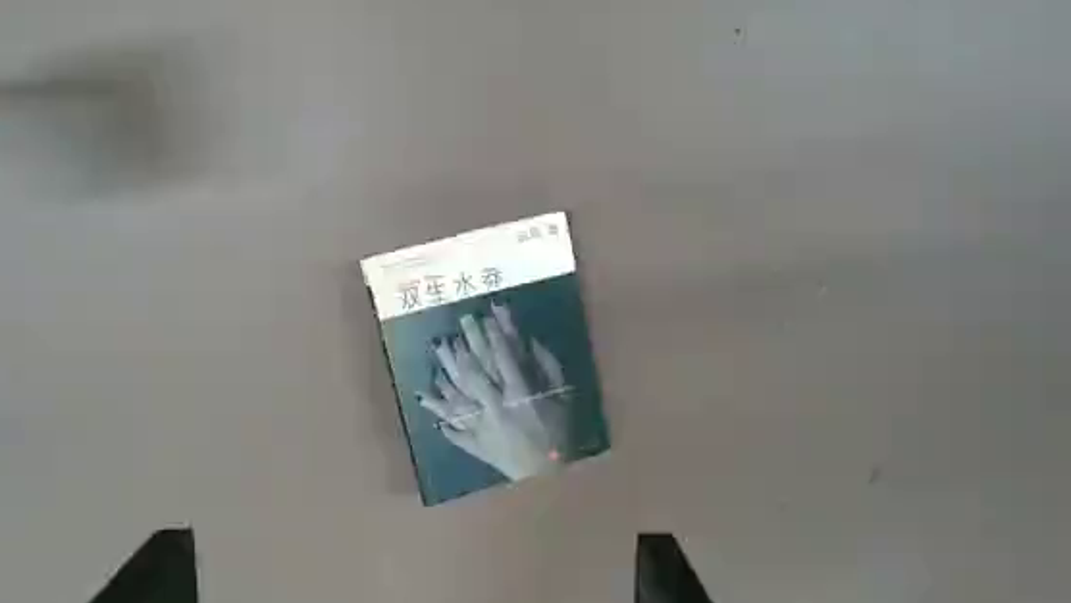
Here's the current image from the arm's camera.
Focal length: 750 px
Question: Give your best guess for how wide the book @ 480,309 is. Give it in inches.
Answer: ~6 in.

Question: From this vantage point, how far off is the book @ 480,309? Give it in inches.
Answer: ~24 in.

